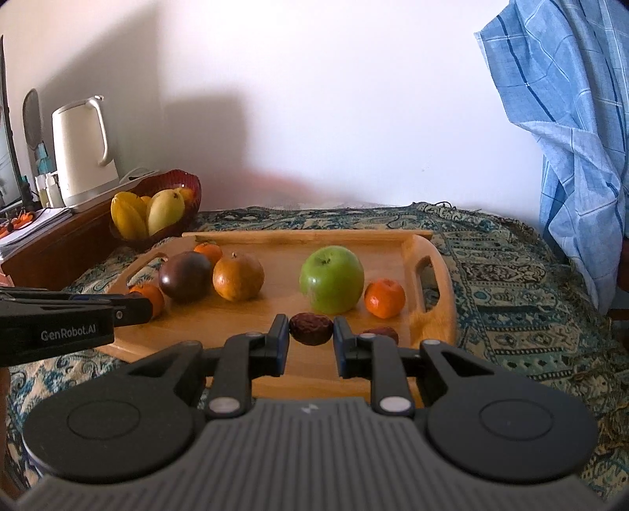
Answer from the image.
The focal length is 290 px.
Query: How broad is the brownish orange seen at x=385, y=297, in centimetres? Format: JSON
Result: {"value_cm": 4}
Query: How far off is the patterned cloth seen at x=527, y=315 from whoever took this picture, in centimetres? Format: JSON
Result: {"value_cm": 24}
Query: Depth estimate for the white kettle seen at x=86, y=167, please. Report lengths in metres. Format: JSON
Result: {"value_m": 0.51}
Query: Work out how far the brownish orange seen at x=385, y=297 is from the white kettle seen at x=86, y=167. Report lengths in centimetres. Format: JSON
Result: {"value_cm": 68}
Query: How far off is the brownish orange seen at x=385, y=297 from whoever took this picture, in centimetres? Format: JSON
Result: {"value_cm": 24}
